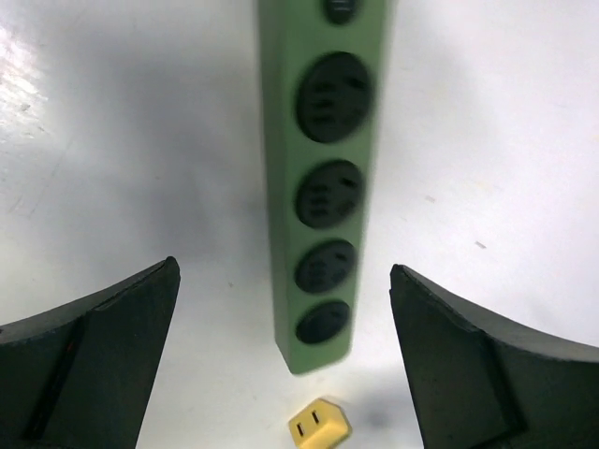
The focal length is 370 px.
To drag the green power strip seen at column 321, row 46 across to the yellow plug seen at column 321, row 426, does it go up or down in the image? down
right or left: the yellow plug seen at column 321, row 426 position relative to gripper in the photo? right
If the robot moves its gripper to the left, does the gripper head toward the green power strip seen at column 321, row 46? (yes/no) no
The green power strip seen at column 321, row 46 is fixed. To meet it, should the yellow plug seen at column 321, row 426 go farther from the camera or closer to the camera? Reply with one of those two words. closer
